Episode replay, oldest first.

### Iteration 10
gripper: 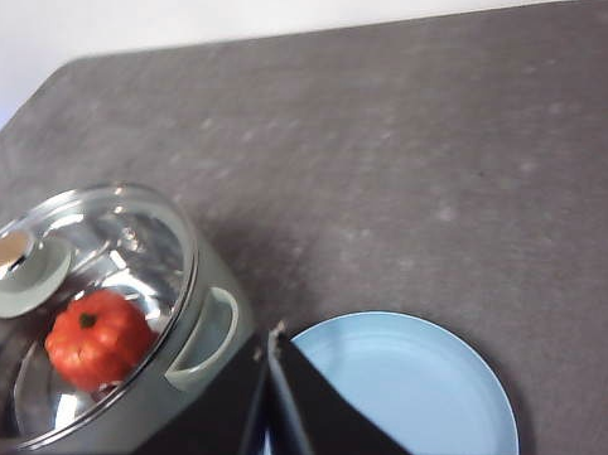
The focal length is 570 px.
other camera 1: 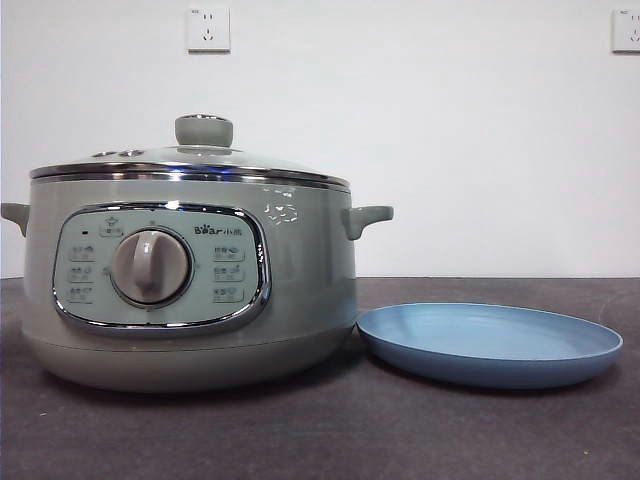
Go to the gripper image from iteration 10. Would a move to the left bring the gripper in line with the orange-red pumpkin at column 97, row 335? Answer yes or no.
Yes

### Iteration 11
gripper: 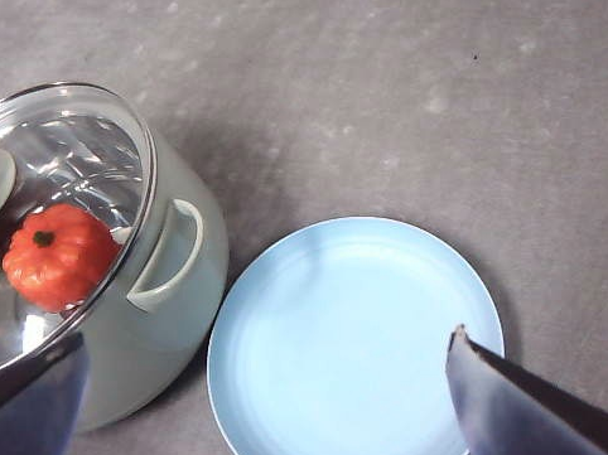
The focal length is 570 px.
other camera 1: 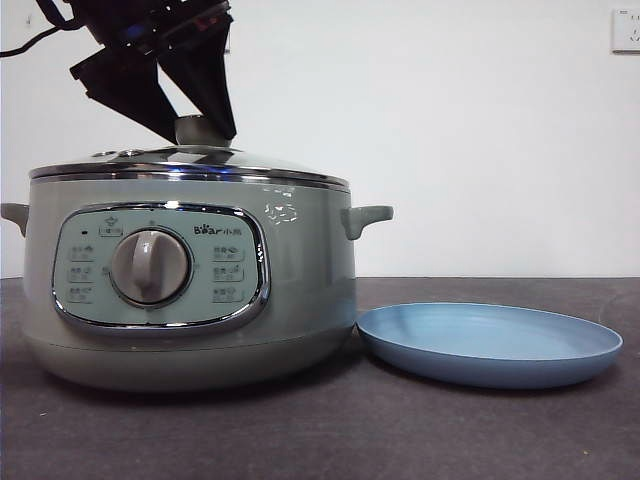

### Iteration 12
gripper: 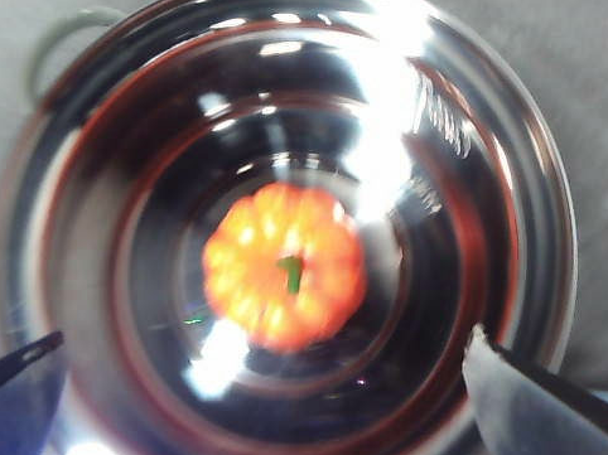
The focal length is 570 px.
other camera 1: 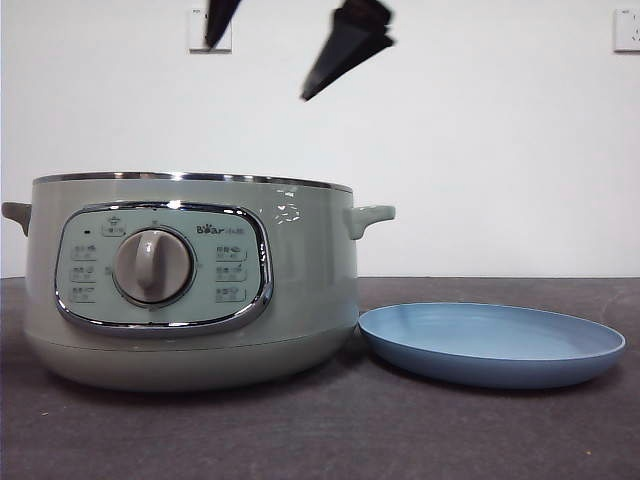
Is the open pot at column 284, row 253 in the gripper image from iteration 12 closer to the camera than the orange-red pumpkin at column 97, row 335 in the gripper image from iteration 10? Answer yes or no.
Yes
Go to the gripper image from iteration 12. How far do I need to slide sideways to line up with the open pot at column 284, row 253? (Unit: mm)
Right by 7 millimeters
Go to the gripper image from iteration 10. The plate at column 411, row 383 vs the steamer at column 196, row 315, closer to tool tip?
The steamer
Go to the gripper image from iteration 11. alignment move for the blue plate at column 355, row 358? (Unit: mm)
Right by 61 millimeters, down by 149 millimeters
